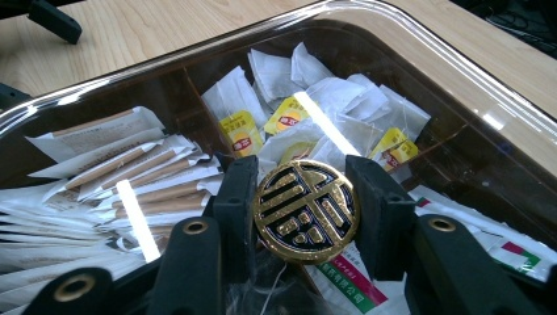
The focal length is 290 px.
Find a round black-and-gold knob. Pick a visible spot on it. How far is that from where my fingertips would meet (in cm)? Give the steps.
Where the fingertips would meet: pixel (300, 174), depth ≈ 11.2 cm
Round black-and-gold knob: pixel (306, 211), depth ≈ 8.7 cm
Ahead = object depth − fingertip depth = 8.7 − 11.2 = -2.5 cm
Right of the fingertips ≈ 0.0 cm
Down from the fingertips ≈ 1.0 cm
Distance = √(ahead² + right² + down²) = √((-2.5)² + 0.0² + 1.0²) = 2.7 cm
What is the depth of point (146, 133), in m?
0.171
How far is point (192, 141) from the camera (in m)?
0.189
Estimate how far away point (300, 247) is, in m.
0.081
